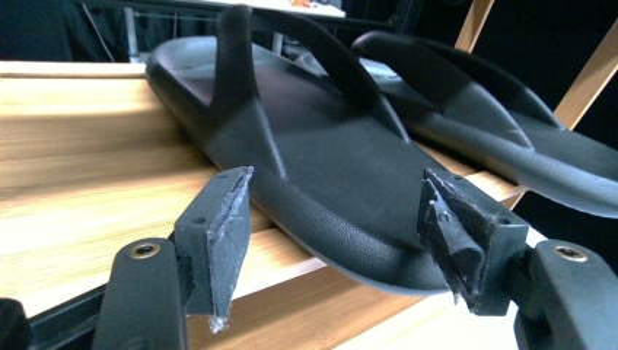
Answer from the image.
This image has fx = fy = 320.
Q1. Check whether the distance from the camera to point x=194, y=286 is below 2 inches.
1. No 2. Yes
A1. 1

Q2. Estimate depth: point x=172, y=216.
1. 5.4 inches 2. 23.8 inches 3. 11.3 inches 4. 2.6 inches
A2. 1

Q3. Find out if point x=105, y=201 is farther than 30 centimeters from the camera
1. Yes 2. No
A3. 2

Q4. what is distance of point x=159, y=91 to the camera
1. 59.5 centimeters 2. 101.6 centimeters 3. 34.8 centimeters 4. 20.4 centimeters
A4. 4

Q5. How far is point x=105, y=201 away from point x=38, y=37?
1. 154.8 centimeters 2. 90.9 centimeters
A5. 1

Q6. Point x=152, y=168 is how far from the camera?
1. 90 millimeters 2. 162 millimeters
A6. 2

